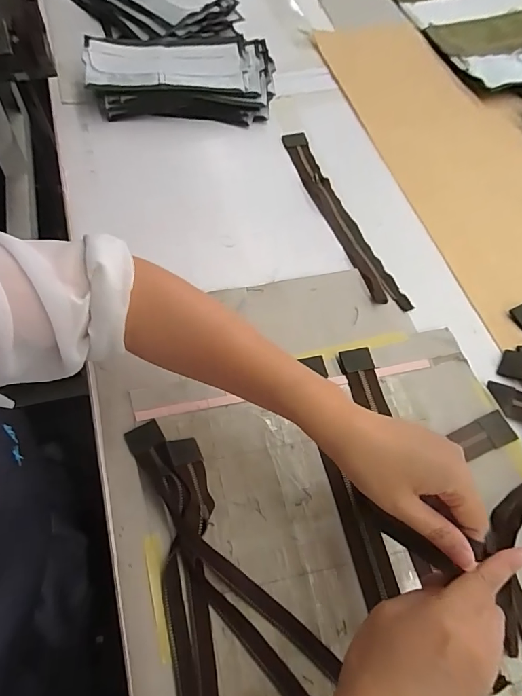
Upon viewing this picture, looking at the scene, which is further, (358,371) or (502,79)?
(502,79)

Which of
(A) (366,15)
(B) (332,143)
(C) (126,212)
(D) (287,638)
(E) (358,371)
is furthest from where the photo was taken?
(A) (366,15)

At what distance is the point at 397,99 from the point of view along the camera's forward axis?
70.0cm

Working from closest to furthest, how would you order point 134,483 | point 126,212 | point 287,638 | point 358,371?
point 287,638, point 134,483, point 358,371, point 126,212

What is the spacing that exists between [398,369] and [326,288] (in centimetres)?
12.8

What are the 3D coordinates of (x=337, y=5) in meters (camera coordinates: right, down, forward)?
(0.137, -0.636, 0.867)

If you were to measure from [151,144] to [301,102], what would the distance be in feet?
0.79

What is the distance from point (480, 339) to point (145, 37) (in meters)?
0.67

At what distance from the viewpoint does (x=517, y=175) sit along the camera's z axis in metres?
0.63

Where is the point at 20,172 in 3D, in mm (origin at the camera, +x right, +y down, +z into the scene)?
(-413, -293, 698)

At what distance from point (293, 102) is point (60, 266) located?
0.53m

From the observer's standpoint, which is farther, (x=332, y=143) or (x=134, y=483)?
(x=332, y=143)

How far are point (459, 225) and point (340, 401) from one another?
39.3 cm

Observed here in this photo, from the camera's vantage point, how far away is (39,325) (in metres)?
0.29

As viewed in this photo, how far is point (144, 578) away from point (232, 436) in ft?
0.50

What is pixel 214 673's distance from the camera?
0.995 feet

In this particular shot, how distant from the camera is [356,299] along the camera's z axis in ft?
1.67

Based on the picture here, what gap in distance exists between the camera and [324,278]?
20.45 inches

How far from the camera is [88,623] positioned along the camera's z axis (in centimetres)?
38.0

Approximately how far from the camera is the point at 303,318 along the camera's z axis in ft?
1.60

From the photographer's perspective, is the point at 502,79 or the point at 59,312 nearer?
the point at 59,312

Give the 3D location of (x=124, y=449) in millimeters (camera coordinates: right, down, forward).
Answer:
(-136, 102, 385)

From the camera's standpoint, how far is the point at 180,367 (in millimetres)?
343
